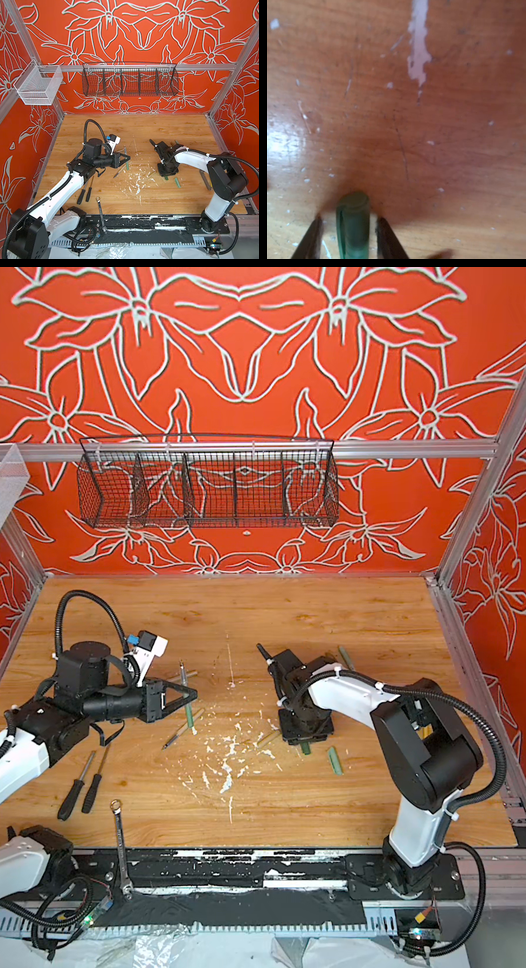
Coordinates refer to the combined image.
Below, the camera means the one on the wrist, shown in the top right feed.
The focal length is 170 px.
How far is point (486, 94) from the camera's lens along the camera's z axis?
0.258 ft

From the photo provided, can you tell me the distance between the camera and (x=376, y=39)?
59mm

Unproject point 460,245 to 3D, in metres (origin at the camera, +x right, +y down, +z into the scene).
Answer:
(0.036, 0.067, 0.116)

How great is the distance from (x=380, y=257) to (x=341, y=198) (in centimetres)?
3.6

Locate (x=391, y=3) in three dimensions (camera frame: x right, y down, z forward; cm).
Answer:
(-0.2, -3.8, 5.7)

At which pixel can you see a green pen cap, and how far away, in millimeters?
(355, 246), 83 millimeters

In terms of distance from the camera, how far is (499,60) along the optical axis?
74 mm

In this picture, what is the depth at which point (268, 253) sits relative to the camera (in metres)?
0.087

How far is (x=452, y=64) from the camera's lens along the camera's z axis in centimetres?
7.0

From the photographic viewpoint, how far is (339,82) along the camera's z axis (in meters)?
0.061

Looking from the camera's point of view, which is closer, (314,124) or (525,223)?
(314,124)

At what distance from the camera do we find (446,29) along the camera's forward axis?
0.213 ft

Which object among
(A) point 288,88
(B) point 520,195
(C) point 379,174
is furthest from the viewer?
(B) point 520,195

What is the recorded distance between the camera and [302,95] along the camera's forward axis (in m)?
0.059

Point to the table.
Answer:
(374,90)

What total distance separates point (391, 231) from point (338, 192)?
0.100 feet

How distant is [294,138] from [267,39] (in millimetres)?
37

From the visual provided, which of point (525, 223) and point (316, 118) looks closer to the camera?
point (316, 118)

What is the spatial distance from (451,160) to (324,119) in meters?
0.061
